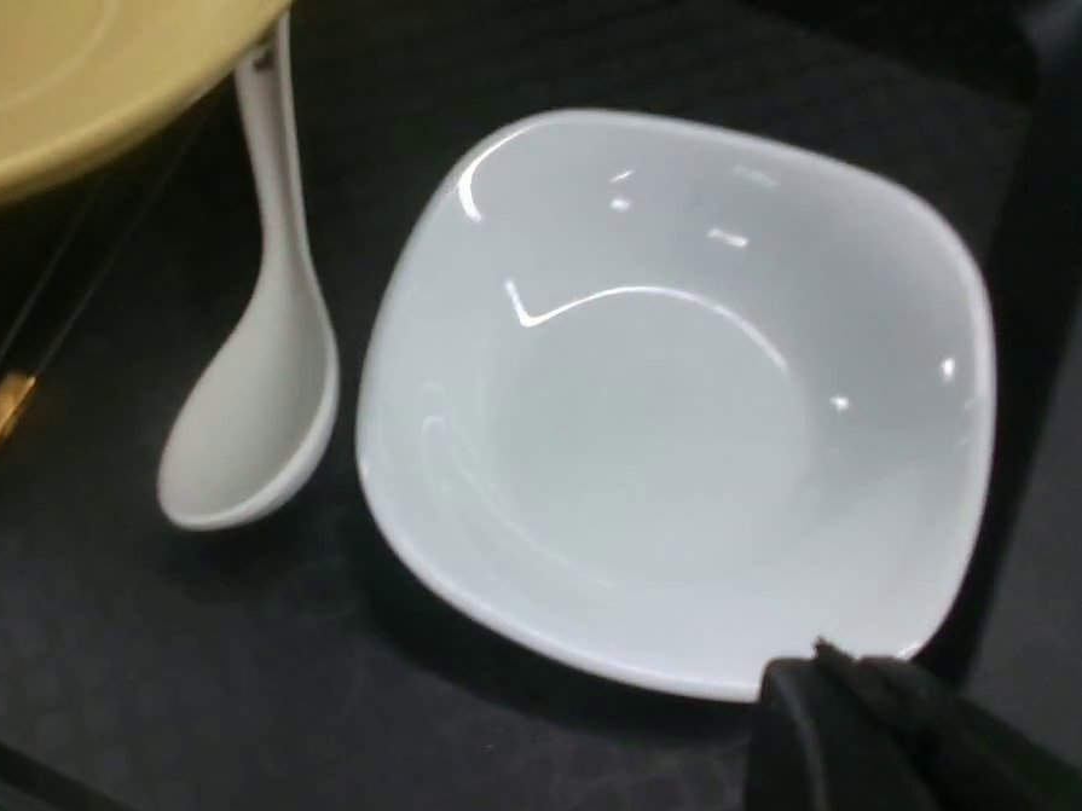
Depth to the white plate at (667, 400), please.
It's roughly 26 centimetres from the lens.
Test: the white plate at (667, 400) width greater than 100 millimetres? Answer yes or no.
Yes
